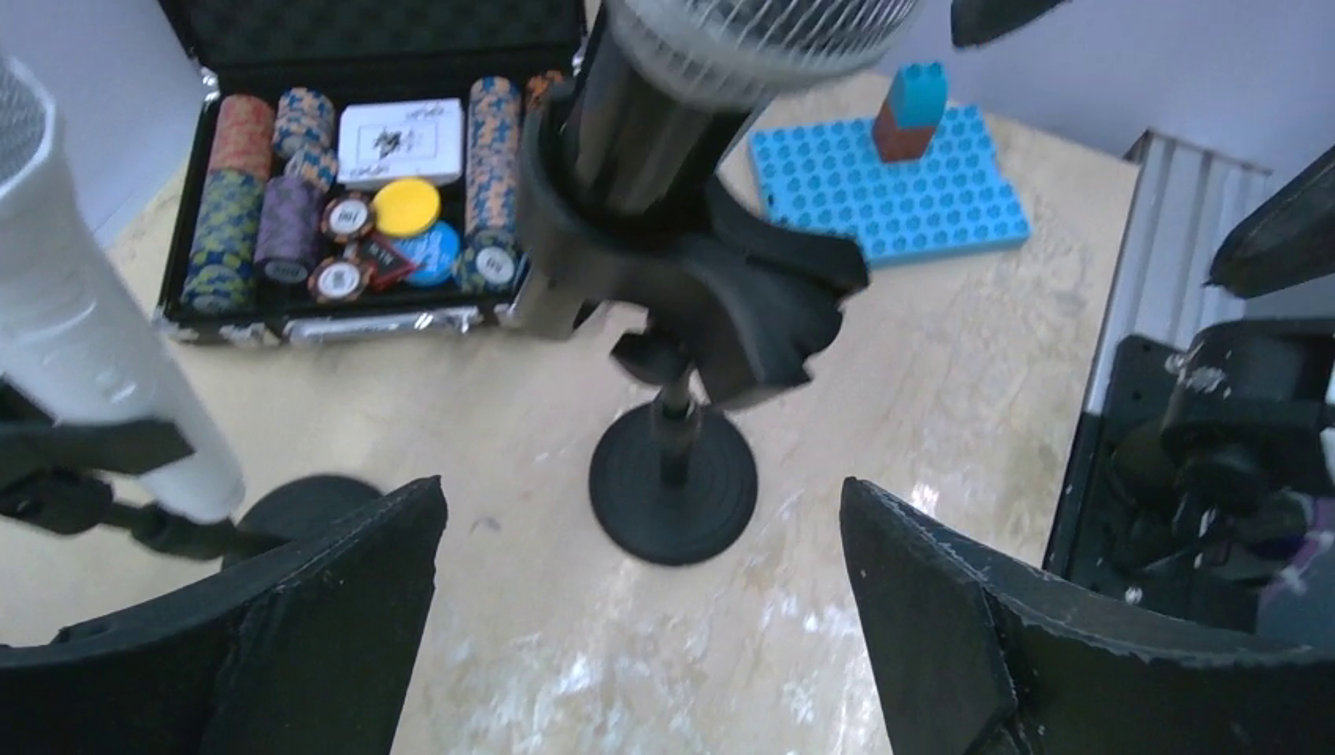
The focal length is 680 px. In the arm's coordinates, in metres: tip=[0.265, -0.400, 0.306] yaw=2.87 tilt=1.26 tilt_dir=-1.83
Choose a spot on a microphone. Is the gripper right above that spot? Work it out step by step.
Microphone: at (85, 360)
Going straight down, the gripper lands at: (665, 617)
Offset right in the image ~ -0.148 m
Offset up in the image ~ 0.038 m
Image right, in the arm's axes = (cos(yaw), sin(yaw)) = (cos(2.87), sin(2.87)) = (-0.963, 0.268)
Image up, in the arm's axes = (-sin(yaw), cos(yaw)) = (-0.268, -0.963)
Move = offset right * image right + offset up * image up = -0.148 * (-0.963, 0.268) + 0.038 * (-0.268, -0.963) = (0.132, -0.076) m
New position = tip + move = (0.265, -0.400) + (0.132, -0.076) = (0.397, -0.476) m
Length of the move = sqrt(0.132**2 + (-0.076)**2) = 0.152 m
Lined up (within 0.02 m)? 0.152 >= 0.02, so no
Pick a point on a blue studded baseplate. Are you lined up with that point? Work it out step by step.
Blue studded baseplate: at (929, 208)
Going straight down, the gripper lands at: (665, 617)
Offset right in the image ~ 0.196 m
Offset up in the image ~ 0.291 m
Image right, in the arm's axes = (cos(yaw), sin(yaw)) = (cos(2.87), sin(2.87)) = (-0.963, 0.268)
Image up, in the arm's axes = (-sin(yaw), cos(yaw)) = (-0.268, -0.963)
Move = offset right * image right + offset up * image up = 0.196 * (-0.963, 0.268) + 0.291 * (-0.268, -0.963) = (-0.267, -0.228) m
New position = tip + move = (0.265, -0.400) + (-0.267, -0.228) = (-0.002, -0.628) m
Length of the move = sqrt((-0.267)**2 + (-0.228)**2) = 0.351 m
Lined up (within 0.02 m)? 0.351 >= 0.02, so no
